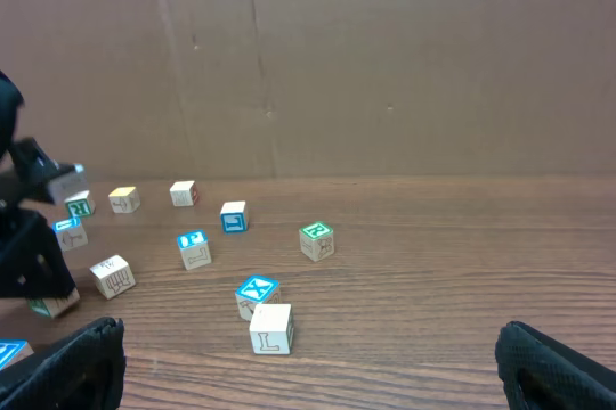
How much distance separates the camera from the pale wooden cube located at (272, 322)? (in meters) 0.300
How far do I shift left or right to line up with the pale wooden cube located at (272, 322)? (in meters) left by 0.041
